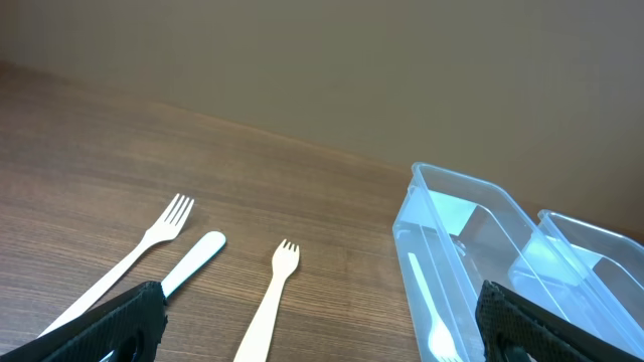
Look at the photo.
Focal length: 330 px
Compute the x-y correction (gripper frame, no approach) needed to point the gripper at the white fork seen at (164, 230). Go 159 mm to the left and 117 mm down.
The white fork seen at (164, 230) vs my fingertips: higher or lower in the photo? The white fork seen at (164, 230) is higher in the photo.
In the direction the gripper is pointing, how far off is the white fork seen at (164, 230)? About 203 mm along the axis.
